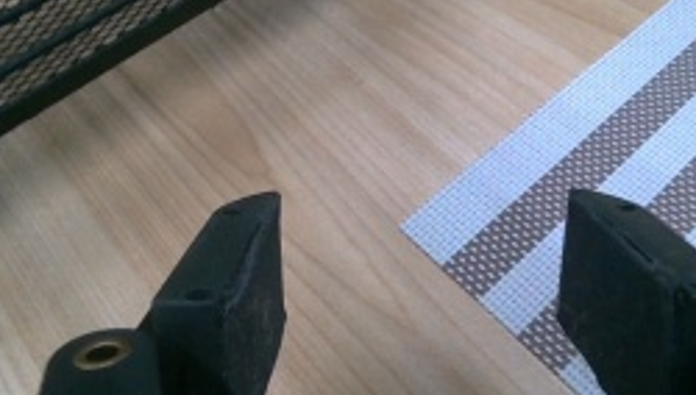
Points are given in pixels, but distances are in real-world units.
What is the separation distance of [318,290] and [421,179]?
1.50 inches

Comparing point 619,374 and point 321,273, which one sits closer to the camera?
point 619,374

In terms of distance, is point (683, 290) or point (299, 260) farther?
point (299, 260)

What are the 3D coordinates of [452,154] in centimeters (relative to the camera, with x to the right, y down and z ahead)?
(2.7, -1.1, 15.4)

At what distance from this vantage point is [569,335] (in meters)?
0.116

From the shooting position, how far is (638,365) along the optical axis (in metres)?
0.076

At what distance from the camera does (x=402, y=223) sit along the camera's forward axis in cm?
14.5

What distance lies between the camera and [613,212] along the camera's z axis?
0.291 feet

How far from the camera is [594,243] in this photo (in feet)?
0.289

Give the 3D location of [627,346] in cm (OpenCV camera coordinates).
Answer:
(3.7, 2.0, 7.9)

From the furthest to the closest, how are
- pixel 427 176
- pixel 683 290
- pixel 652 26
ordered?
pixel 652 26
pixel 427 176
pixel 683 290

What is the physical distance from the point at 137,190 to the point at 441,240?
0.077 metres

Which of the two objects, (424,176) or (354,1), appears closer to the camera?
(424,176)

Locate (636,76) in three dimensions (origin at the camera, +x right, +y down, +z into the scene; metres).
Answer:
(0.080, -0.034, 0.163)

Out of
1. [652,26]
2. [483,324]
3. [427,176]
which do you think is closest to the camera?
[483,324]

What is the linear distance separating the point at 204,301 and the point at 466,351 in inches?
2.91

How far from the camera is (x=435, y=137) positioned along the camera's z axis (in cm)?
15.7

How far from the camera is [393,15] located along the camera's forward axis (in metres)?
0.181

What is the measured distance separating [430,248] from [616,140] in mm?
58

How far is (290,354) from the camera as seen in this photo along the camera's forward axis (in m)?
0.130

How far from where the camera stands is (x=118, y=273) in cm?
14.3

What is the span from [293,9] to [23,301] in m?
0.109

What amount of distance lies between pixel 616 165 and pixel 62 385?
13.3 centimetres
